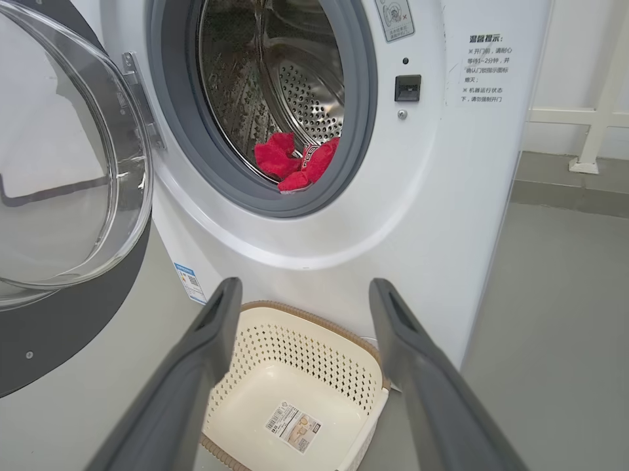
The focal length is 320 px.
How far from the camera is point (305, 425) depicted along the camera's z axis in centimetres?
49.9

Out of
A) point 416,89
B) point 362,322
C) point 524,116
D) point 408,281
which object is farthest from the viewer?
point 362,322

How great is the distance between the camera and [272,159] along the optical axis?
20.45 inches

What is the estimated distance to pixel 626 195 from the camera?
0.839m

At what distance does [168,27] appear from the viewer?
0.407 metres

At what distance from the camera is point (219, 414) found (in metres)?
0.525

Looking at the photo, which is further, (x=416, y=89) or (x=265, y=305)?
(x=265, y=305)

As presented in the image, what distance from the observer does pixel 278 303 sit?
1.812 ft

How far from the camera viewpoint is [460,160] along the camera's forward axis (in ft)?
0.941

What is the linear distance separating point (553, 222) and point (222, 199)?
0.861 metres

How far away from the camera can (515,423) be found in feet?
1.580

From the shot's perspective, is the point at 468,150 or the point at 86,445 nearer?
the point at 468,150

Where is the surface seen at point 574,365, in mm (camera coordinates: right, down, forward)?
(433, 217, 548)

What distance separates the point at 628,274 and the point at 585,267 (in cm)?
7.8

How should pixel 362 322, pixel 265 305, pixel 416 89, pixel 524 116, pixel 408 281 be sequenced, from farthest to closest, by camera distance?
pixel 265 305, pixel 362 322, pixel 408 281, pixel 416 89, pixel 524 116

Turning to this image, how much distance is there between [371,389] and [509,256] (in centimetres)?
53.1

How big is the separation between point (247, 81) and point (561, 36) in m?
0.863

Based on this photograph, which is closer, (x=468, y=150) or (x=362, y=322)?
(x=468, y=150)

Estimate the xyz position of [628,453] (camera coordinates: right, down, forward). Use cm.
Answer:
(42.3, 29.3, 43.1)

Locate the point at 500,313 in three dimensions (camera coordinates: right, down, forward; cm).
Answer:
(37.0, 15.5, 65.8)

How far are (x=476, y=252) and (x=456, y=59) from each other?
17.6 cm

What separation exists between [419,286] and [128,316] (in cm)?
69.4

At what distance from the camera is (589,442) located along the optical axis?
44.9 cm
